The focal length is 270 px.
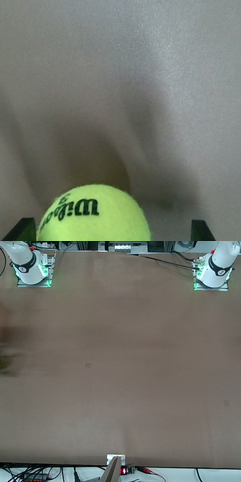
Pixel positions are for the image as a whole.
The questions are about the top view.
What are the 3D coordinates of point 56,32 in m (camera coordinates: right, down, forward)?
(-0.040, -0.056, 0.173)

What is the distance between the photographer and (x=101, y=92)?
17.7cm

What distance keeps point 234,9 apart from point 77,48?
0.10 meters

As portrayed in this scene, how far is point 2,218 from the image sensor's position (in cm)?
19.2

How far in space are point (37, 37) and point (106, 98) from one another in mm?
58

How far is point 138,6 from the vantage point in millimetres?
169

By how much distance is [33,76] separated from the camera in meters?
0.18

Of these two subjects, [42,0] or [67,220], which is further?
[42,0]

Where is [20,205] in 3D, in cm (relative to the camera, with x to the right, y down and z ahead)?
(-7.1, 6.1, 19.0)

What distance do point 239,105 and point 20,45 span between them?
0.15m

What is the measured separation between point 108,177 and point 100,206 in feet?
0.14

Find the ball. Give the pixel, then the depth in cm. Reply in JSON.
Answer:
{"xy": [93, 237], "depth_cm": 13.2}

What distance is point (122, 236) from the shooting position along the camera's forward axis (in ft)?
0.45

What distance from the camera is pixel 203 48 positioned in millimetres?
171

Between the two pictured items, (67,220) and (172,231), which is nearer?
(67,220)

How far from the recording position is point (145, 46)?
172 mm

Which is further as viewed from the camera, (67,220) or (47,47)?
(47,47)

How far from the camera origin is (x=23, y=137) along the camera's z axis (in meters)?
0.18
